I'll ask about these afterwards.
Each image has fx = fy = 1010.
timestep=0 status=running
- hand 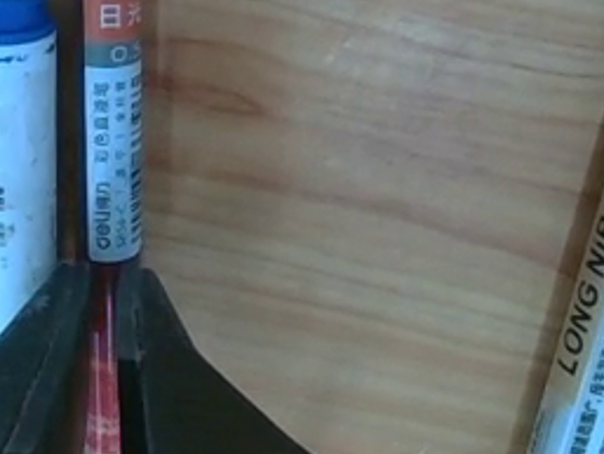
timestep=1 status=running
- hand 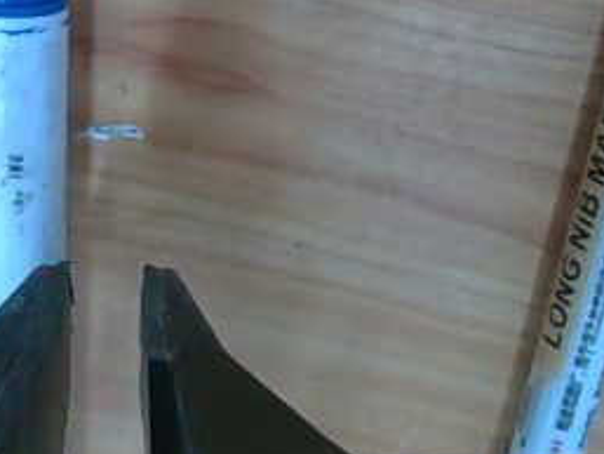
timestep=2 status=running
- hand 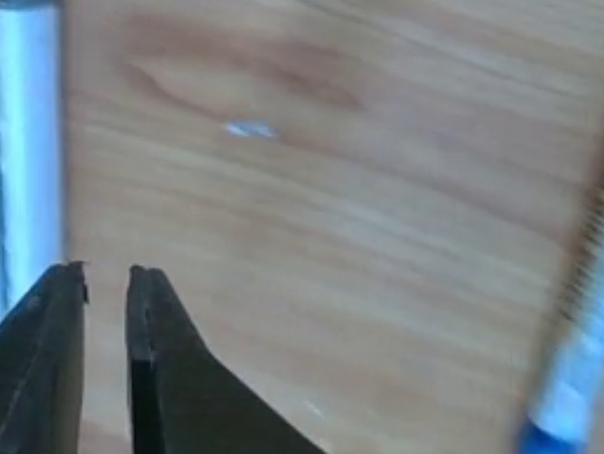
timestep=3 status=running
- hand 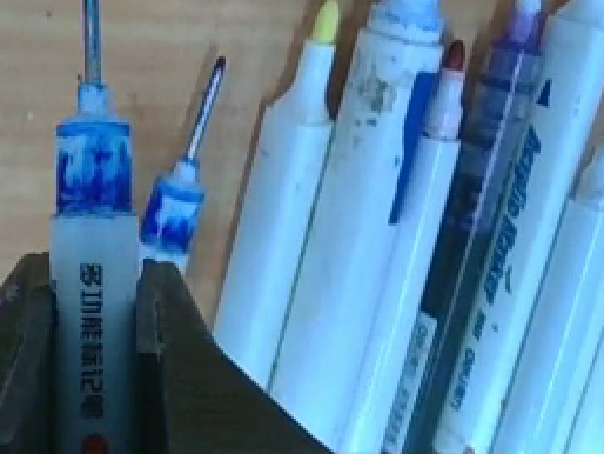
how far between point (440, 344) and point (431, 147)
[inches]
roughly 1.5 in

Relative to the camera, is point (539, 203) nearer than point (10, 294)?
no

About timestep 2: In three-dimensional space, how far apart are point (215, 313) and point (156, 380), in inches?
roughly 5.0 in

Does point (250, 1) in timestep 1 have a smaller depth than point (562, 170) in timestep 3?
yes

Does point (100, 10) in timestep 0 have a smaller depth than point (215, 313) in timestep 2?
yes

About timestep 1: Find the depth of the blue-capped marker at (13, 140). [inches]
roughly 5.6 in

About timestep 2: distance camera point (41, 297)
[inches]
roughly 4.9 in

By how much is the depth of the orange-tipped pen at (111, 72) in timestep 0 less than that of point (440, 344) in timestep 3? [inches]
2.7 in

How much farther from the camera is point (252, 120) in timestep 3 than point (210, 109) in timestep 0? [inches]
1.5 in

